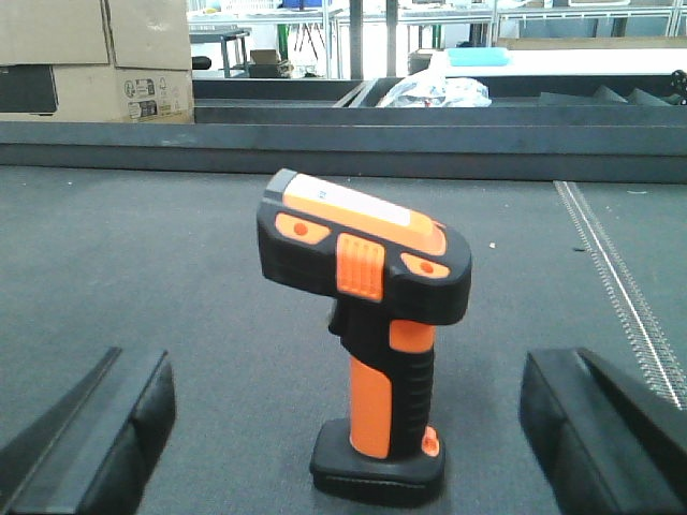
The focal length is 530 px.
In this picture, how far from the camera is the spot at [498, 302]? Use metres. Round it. I'd say 0.50 metres.
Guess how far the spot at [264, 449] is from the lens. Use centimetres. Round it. About 35 centimetres.
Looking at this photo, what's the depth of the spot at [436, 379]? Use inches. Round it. Its depth is about 16 inches.
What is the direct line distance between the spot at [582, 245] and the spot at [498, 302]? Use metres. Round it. Straight line: 0.16 metres.
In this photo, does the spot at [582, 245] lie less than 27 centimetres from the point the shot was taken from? No
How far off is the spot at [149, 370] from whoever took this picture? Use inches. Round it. Approximately 4 inches.
